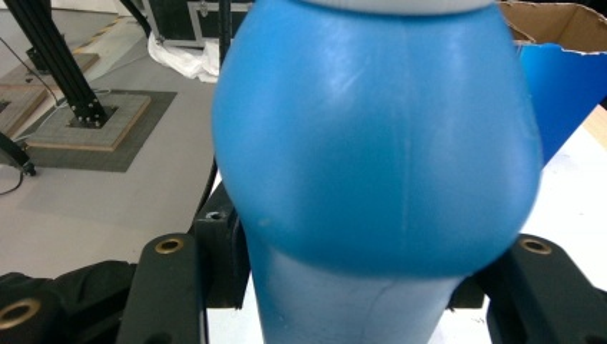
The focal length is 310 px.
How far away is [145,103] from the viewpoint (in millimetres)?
1574

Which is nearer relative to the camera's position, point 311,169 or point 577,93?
point 311,169

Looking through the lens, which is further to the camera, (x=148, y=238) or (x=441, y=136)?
(x=148, y=238)

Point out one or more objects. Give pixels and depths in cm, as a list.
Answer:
- blue bottle (380, 144): 4.6 cm

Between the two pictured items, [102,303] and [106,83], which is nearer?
[102,303]

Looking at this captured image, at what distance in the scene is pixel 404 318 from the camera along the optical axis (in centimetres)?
6.6

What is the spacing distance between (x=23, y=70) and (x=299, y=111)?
8.104ft

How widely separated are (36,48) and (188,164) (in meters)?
0.702

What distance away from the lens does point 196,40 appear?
179.8 cm

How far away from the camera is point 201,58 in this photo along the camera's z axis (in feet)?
5.889

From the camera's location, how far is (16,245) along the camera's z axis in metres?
1.063

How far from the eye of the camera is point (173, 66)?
1.830m

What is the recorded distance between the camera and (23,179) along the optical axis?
49.76 inches

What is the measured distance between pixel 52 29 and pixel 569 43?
60.96 inches

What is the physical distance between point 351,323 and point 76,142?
1648 millimetres

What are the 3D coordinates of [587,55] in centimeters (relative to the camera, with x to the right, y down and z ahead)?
(23.9, -9.8, 26.0)

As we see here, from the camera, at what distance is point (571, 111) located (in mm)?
302

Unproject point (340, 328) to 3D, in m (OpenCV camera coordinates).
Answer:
(0.008, 0.035, 0.069)
